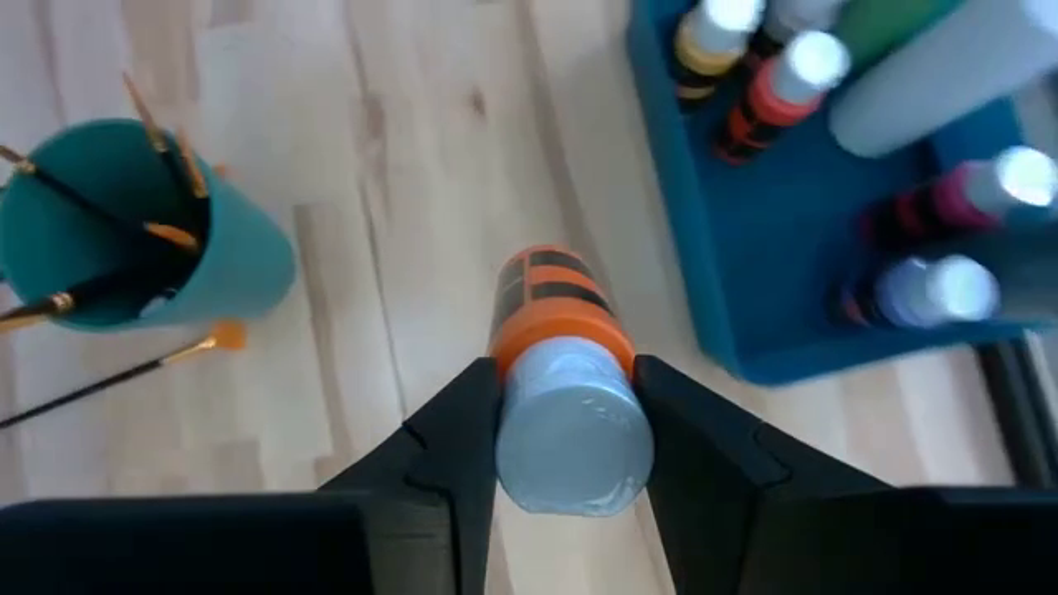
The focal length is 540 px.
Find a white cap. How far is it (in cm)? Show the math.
Position in the image: (574, 440)
Edge pixels: (574, 337), (574, 514)
Size in the image = 514 − 337 = 177 px
True size ≈ 3.1 cm
Depth = focal length × true size / size in the image = 540 × 3.1 / 177 = 9.5 cm
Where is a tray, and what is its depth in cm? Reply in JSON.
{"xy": [762, 215], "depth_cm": 34.5}
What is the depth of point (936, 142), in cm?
33.5
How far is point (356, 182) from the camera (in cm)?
33.9
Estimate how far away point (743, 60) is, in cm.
32.3
